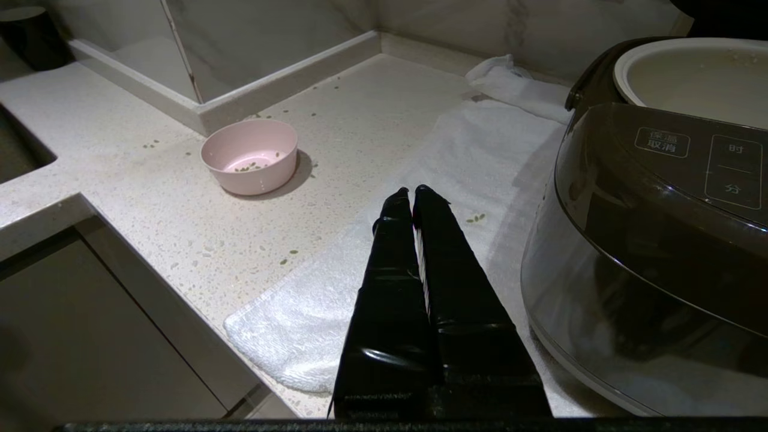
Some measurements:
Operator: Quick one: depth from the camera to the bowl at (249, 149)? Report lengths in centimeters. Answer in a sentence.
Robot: The range from the camera to the bowl at (249, 149) is 53.1 cm.
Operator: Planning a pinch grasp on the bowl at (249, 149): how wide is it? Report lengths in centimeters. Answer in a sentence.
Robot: To grasp the bowl at (249, 149), the gripper must open about 12.0 cm.
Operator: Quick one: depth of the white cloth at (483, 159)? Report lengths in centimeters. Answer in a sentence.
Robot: The distance from the camera to the white cloth at (483, 159) is 50.7 cm.
